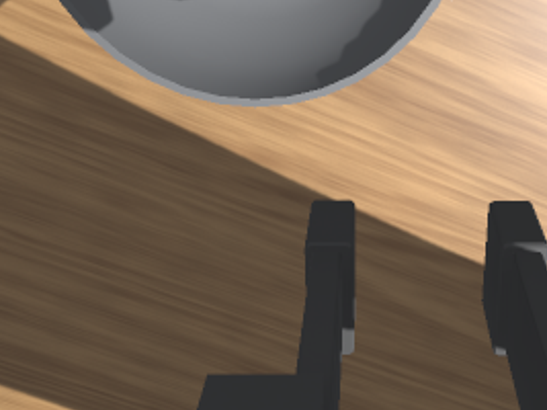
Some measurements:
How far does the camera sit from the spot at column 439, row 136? 314 mm
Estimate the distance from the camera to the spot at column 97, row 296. 368 mm
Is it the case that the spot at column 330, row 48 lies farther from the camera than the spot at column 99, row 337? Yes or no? no
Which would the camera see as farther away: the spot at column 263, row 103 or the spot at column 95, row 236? the spot at column 95, row 236
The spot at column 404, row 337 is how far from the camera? 362 mm
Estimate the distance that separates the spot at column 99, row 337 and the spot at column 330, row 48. 185 mm
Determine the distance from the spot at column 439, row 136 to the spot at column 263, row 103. 84 mm
